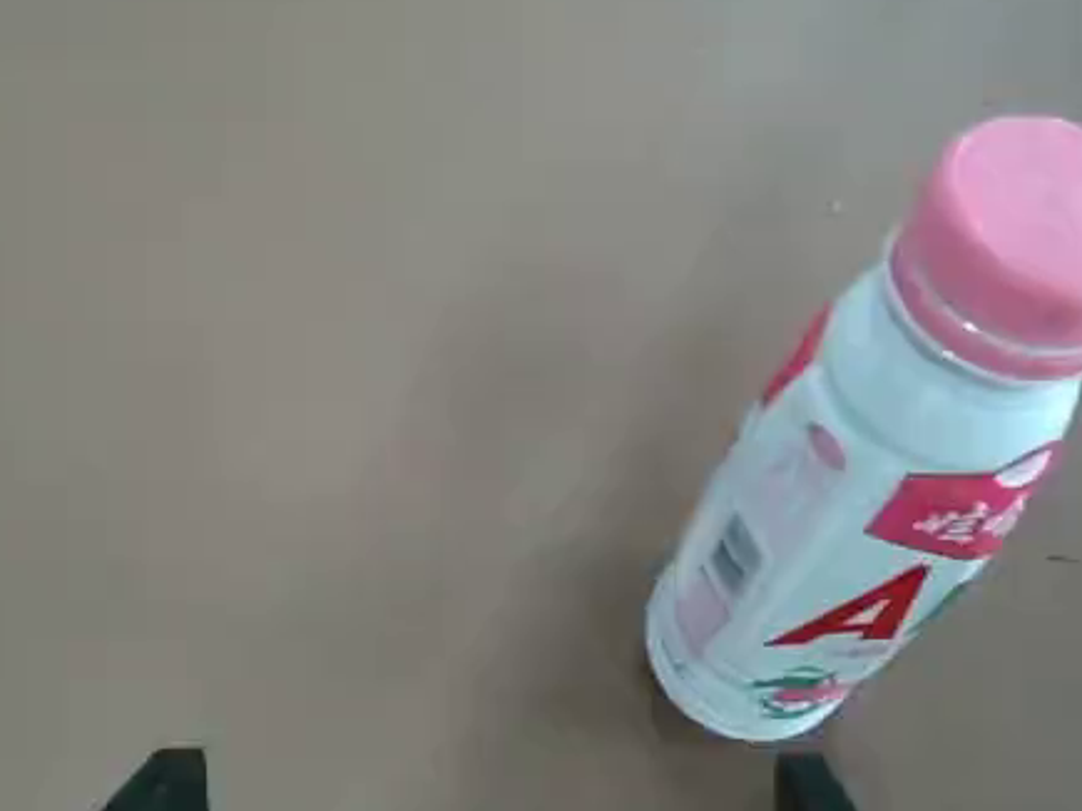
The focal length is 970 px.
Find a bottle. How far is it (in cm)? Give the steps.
Location: (889, 454)
Edge pixels: (792, 352), (1020, 509)
Apparent span = sqrt((1020 - 792)**2 + (509 - 352)**2) = 277 px
Real span ~ 5.2 cm
Distance = focal length * real span / apparent span = 970 * 5.2 / 277 = 18.2 cm
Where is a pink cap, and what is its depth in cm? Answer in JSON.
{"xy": [1038, 247], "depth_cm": 14.3}
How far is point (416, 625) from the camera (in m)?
0.314
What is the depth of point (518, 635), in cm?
31.5
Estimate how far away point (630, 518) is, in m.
0.340
